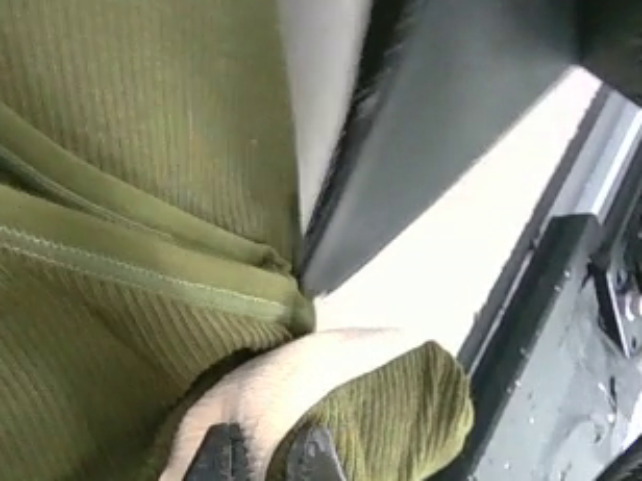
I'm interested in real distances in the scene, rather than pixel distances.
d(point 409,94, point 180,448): 7.8cm
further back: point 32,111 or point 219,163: Point 219,163
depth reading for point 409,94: 15.8cm
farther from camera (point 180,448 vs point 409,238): Point 409,238
